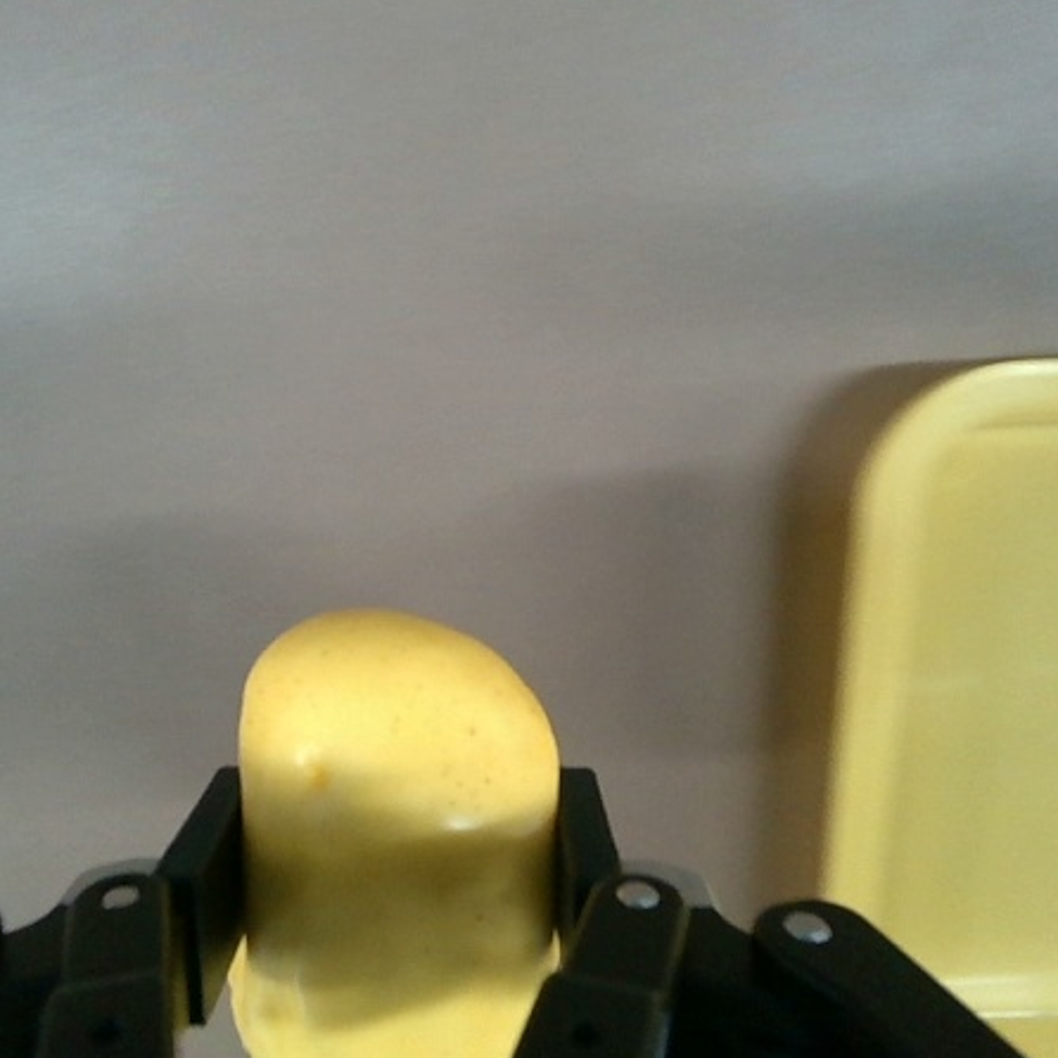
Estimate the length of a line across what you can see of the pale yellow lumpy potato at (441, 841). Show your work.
Real size ≈ 4.6 cm
Opposite edges: (244, 836), (552, 844)
Size in the image = √((552 − 244)² + (844 − 836)²) = 308 px
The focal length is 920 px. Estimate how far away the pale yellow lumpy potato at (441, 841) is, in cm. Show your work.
Distance = focal length × real size / size in the image = 920 × 4.6 / 308 = 13.7 cm
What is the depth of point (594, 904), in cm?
11.4
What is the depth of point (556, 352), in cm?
25.3
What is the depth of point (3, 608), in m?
0.280
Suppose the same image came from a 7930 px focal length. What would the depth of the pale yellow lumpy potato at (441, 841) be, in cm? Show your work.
Distance = focal length × real size / size in the image = 7930 × 4.6 / 308 = 118.4 cm
